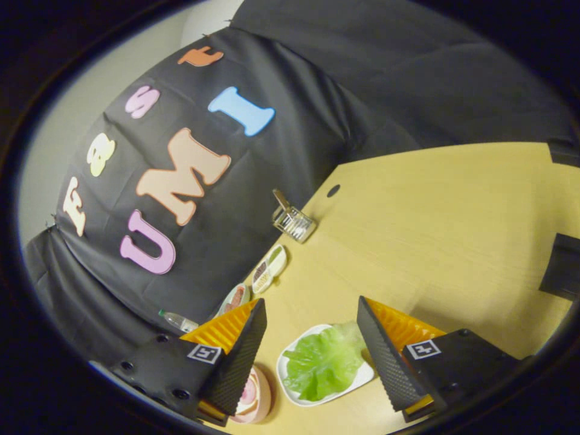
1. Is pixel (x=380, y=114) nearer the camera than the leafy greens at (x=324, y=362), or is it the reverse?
The leafy greens at (x=324, y=362)
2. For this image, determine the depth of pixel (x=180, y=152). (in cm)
Approximately 74.5 cm
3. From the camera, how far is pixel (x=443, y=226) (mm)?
Approximately 193 mm
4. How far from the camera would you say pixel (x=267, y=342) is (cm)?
Approximately 33.1 cm
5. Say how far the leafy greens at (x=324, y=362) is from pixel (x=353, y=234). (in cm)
Approximately 26.8 cm
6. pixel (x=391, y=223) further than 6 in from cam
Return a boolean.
True
